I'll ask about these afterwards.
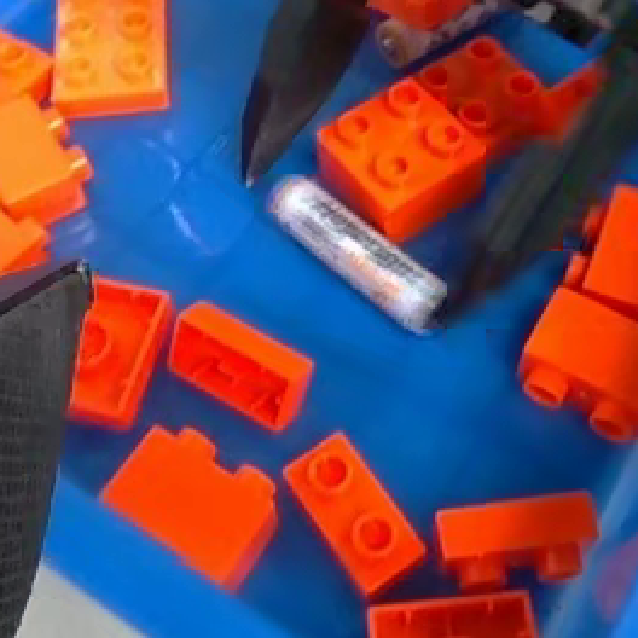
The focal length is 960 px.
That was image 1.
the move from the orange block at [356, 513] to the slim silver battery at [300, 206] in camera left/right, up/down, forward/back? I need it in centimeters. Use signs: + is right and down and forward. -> -1.2, -6.1, +3.8
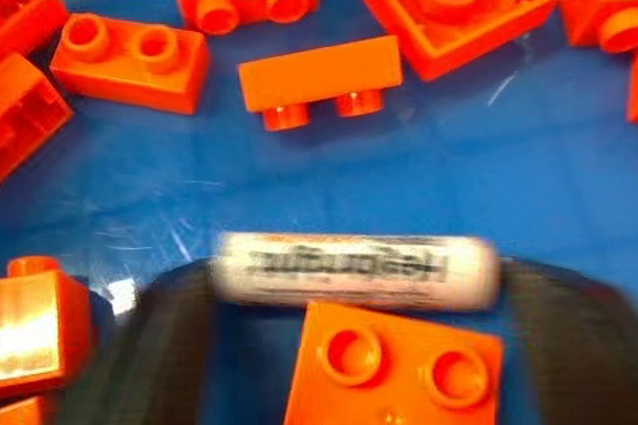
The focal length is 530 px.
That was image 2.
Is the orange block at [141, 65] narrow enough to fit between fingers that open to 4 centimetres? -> Yep.
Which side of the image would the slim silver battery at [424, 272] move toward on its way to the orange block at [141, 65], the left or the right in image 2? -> left
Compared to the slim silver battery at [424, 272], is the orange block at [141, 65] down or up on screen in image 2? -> up
